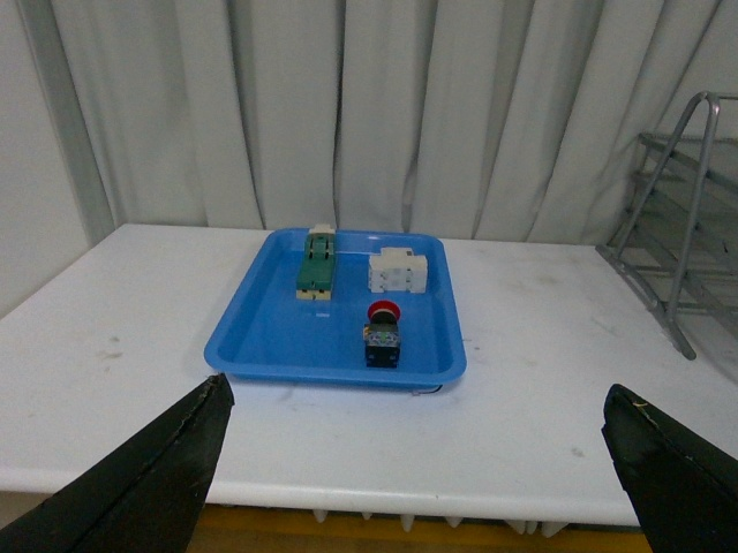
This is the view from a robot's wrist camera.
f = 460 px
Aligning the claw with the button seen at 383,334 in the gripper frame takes 1cm right and 22cm down.
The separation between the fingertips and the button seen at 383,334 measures 38cm.
